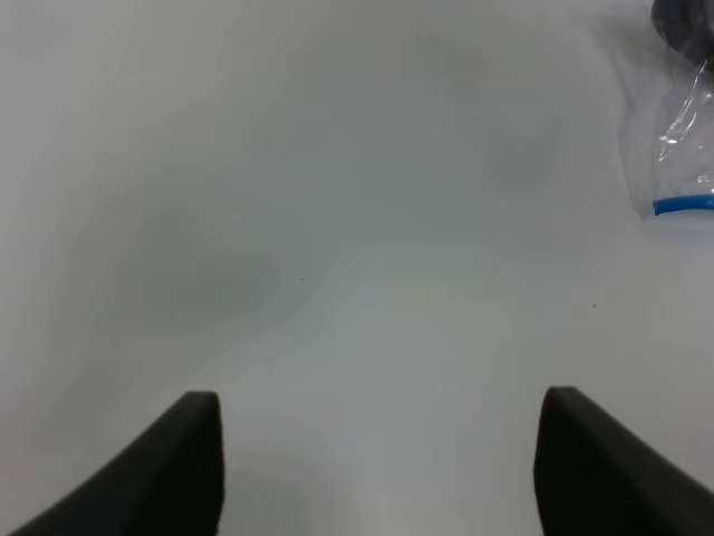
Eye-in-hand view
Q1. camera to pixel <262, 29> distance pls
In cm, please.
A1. about 55.2 centimetres

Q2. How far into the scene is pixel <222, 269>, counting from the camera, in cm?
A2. about 41.2 centimetres

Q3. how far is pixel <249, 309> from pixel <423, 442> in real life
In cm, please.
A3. about 12.6 centimetres

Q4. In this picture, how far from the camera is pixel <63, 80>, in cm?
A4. about 50.8 centimetres

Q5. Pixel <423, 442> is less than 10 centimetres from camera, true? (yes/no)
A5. no

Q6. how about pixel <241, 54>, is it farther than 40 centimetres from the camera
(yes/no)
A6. yes

